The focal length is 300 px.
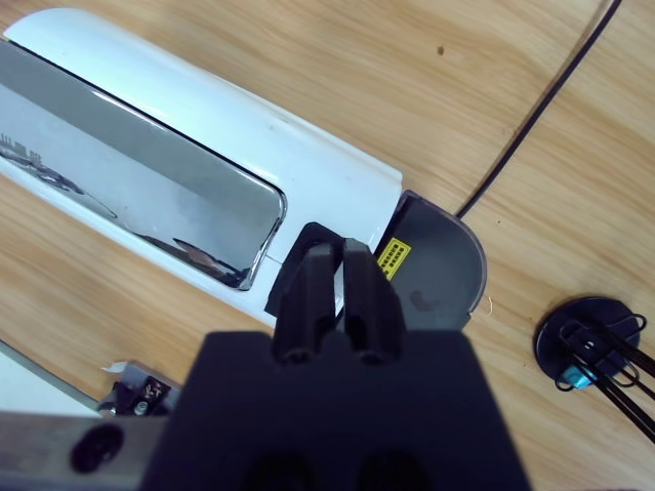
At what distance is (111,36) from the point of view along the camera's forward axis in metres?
0.14

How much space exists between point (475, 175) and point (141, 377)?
19.47 inches

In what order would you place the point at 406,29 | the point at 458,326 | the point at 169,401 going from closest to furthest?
the point at 458,326 → the point at 406,29 → the point at 169,401

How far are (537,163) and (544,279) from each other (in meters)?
0.12

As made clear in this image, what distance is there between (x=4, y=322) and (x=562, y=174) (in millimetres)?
765

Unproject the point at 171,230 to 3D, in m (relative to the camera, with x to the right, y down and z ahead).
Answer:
(-0.067, -0.006, 0.132)

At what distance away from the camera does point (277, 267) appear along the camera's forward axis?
0.13 m

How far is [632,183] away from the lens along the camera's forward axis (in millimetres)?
292

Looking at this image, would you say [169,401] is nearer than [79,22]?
No

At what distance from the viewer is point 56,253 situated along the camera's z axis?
1.342 feet

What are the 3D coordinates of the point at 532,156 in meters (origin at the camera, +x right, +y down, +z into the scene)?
(0.205, -0.089, 0.302)

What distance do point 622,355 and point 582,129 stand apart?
23.7 centimetres

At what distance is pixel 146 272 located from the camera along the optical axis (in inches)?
15.55

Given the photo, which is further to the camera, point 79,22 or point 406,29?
point 406,29

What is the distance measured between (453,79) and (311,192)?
0.840 ft

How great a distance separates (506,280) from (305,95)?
0.964ft

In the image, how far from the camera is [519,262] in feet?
1.07

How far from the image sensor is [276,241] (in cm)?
12.7

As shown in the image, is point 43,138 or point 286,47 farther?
point 286,47

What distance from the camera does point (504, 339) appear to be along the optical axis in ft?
1.13

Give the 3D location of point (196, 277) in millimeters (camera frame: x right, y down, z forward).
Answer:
(-59, 14, 139)

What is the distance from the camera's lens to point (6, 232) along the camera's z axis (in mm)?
415

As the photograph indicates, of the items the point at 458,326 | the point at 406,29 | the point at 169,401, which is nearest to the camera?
the point at 458,326
